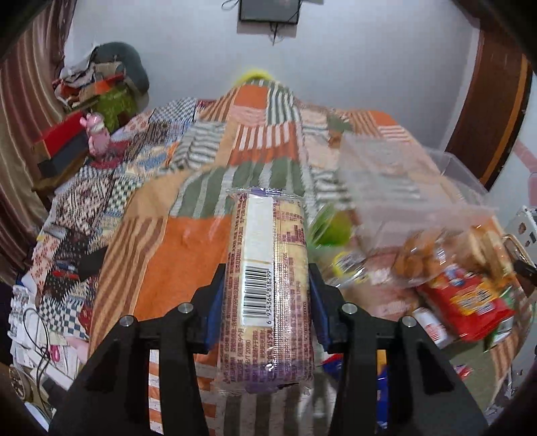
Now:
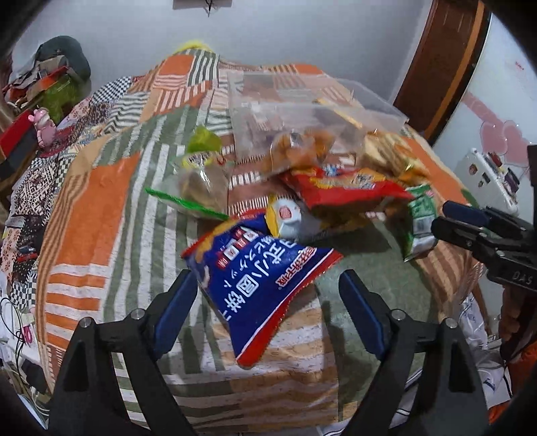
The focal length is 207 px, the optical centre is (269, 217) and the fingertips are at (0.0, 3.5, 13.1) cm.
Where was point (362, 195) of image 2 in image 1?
[488, 321]
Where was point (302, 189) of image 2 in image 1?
[445, 309]
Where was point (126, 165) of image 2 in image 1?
[221, 227]
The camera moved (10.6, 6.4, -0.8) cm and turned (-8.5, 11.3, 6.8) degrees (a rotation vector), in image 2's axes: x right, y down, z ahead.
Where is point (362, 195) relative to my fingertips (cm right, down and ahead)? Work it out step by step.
In image 1: (488, 321)
Lens distortion: too large to triangulate
Depth by eye ~ 12.8 cm
Right of the camera ~ 6.2 cm
Down from the camera ~ -1.5 cm
From the fingertips = (right, down, depth) - fingertips = (6.2, -1.5, 12.8) - (0.0, 3.5, 13.1) = (6.2, -5.0, -0.3) cm
If I closed now, would that point be between the fingertips? no
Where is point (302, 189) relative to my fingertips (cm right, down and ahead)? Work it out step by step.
In image 1: (445, 309)
Lens distortion: too large to triangulate
Depth by eye ~ 15.2 cm
Right of the camera = (x - centre x) * depth / focal length = (302 - 269) * 15.2 / 207 = 2.4 cm
Down from the camera = (y - centre y) * depth / focal length = (189 - 217) * 15.2 / 207 = -2.1 cm
From the fingertips = (right, down, depth) - fingertips = (2.4, -2.1, 15.2) - (0.0, 3.5, 13.1) = (2.4, -5.6, 2.1) cm
If I closed now, would that point be between the fingertips? no
